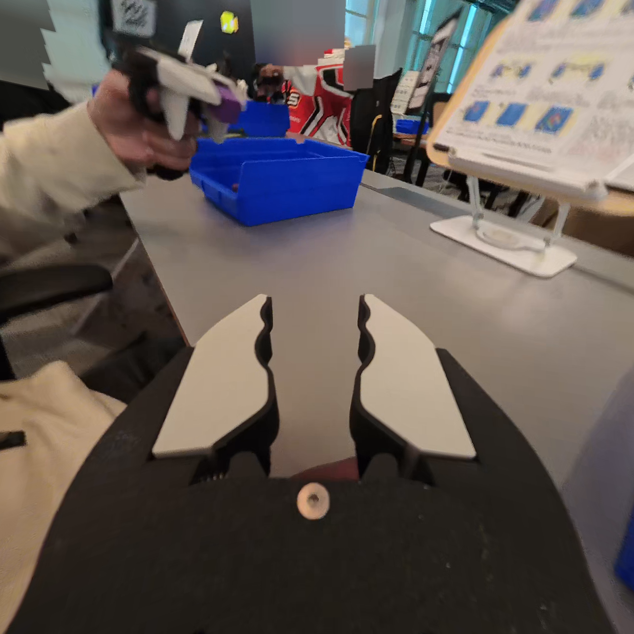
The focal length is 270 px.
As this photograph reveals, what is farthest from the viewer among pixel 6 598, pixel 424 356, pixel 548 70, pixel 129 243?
pixel 129 243

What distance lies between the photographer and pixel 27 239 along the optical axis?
0.347 m

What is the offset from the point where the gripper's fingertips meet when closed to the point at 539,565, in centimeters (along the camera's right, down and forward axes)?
(3.8, 5.2, -9.8)

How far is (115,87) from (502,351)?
0.478m

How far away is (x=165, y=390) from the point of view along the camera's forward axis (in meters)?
0.075

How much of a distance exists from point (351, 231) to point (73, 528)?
19.50 inches

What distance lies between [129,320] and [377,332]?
727mm

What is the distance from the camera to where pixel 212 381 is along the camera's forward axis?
0.079 meters

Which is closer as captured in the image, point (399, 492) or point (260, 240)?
point (399, 492)

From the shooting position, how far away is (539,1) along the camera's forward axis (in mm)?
392

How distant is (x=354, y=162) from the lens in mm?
515

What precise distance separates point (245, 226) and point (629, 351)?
21.10 inches

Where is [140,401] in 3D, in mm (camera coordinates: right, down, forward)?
(-48, 23, 72)

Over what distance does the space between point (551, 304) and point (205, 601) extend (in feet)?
1.523

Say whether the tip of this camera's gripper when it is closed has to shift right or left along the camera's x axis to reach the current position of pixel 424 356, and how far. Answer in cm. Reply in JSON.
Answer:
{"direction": "right", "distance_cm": 3.6}

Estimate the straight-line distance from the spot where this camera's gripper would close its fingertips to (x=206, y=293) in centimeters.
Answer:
20.5

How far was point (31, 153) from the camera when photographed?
303mm

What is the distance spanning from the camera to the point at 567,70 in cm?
35.9

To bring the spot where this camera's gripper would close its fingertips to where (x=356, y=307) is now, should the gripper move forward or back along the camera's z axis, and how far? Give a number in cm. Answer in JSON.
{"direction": "forward", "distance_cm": 16.8}

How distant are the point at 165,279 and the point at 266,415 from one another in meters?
0.310

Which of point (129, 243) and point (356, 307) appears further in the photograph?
point (129, 243)

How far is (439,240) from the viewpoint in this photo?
0.495 meters

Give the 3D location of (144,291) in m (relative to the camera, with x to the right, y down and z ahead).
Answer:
(-0.437, -0.064, 0.675)

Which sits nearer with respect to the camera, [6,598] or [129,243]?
[6,598]

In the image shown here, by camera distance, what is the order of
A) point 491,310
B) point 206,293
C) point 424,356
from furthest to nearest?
point 491,310 → point 206,293 → point 424,356

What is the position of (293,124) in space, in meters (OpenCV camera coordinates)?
(-0.116, -0.929, 1.285)

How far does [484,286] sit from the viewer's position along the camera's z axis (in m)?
0.377
